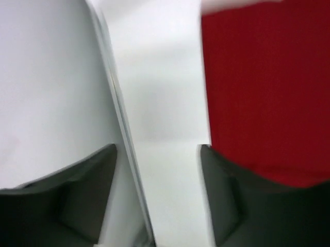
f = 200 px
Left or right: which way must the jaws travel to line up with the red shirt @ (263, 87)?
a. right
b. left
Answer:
a
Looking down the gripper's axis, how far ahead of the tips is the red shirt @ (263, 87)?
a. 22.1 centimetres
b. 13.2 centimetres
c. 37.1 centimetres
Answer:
b
